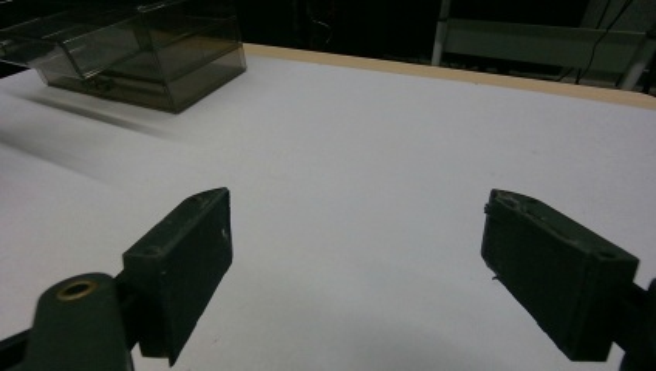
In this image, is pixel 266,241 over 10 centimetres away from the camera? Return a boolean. true
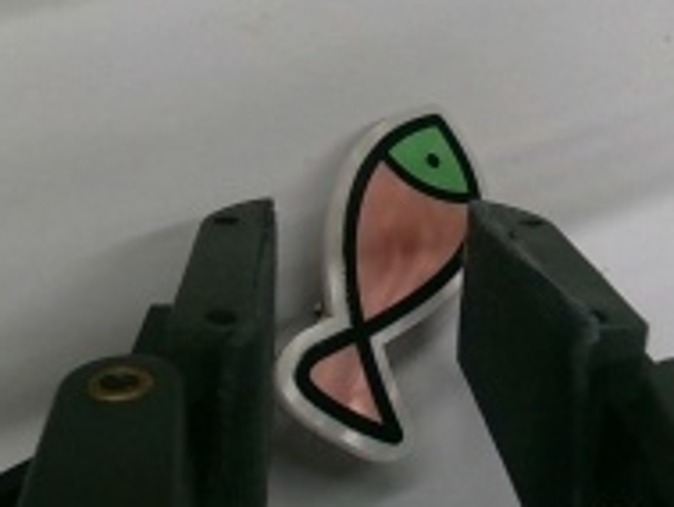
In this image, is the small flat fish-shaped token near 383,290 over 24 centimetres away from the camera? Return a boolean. false
